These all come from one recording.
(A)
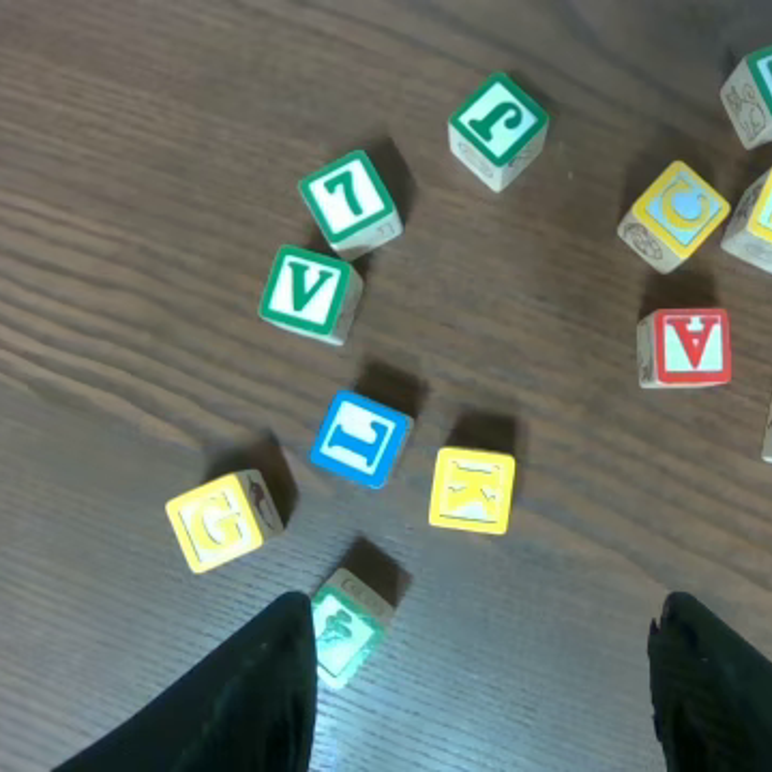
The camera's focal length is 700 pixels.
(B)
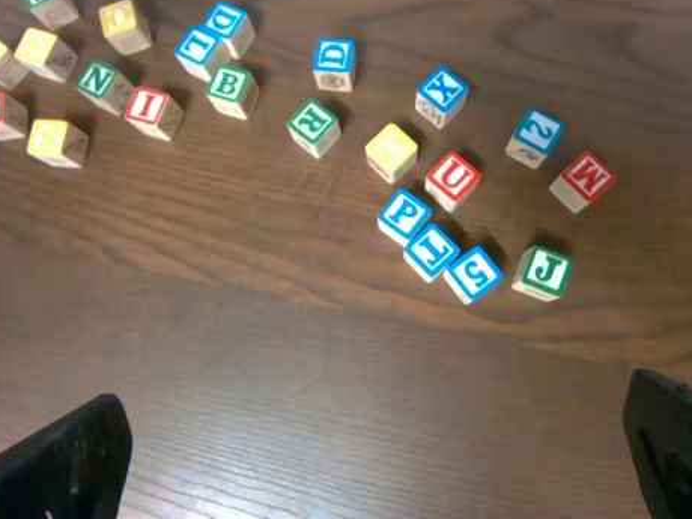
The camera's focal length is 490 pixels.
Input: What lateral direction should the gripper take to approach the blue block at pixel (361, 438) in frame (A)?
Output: Left
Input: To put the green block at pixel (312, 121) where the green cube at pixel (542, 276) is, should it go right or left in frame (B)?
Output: Right
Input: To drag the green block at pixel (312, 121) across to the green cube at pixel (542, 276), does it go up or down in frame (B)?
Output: Down
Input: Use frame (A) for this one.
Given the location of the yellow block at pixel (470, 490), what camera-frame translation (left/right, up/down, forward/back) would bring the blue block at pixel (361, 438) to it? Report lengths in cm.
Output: Right by 4 centimetres, then down by 2 centimetres, then back by 0 centimetres
